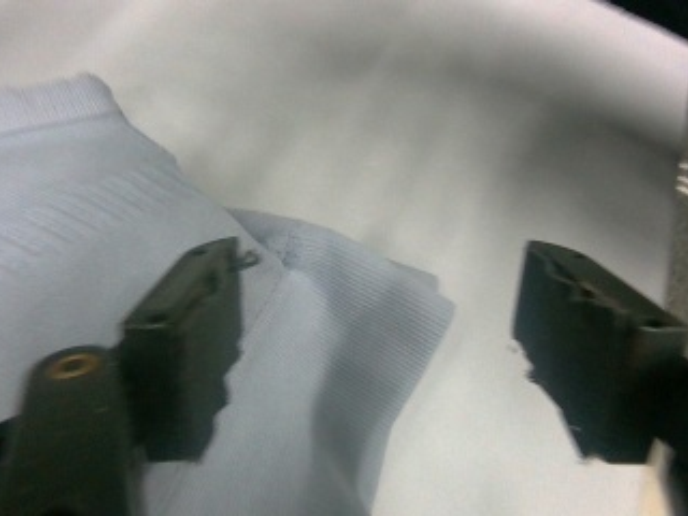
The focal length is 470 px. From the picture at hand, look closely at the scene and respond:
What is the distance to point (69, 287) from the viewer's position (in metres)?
0.15

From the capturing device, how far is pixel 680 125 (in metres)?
0.26

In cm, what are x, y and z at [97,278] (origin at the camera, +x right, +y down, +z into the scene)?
(-8.5, 0.7, 15.9)

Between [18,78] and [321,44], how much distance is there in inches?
5.50

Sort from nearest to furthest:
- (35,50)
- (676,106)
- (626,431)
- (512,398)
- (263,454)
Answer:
1. (626,431)
2. (263,454)
3. (512,398)
4. (35,50)
5. (676,106)

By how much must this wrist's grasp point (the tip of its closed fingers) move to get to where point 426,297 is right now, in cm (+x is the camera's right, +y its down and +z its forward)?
(2.3, 0.9, 6.4)

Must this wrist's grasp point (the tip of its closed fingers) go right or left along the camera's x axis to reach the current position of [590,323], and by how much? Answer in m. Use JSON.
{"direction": "right", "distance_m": 0.032}

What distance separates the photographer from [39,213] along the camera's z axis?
162 mm

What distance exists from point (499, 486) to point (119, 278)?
0.505 feet

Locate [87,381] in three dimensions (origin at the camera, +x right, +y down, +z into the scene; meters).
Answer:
(-0.035, 0.017, 0.062)

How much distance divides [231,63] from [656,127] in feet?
0.74

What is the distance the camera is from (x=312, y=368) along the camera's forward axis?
6.35 inches

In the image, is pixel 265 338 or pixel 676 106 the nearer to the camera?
pixel 265 338

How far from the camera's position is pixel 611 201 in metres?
0.23

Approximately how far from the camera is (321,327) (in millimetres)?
168

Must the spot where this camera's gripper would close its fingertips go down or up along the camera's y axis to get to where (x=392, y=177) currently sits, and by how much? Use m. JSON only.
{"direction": "up", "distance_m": 0.043}

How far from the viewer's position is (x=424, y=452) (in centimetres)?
16.7

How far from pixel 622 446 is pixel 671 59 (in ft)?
0.97

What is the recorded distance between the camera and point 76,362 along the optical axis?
6.6 cm

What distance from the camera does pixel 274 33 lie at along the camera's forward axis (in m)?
0.23

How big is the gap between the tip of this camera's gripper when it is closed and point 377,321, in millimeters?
61

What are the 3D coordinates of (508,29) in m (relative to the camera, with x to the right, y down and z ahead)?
(0.093, -0.130, 0.263)

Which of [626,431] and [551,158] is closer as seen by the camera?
[626,431]

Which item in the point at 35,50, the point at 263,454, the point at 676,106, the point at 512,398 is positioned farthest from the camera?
the point at 676,106

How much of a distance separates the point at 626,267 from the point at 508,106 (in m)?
0.10

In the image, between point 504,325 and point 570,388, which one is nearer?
point 570,388

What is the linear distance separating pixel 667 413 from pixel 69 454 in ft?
0.27
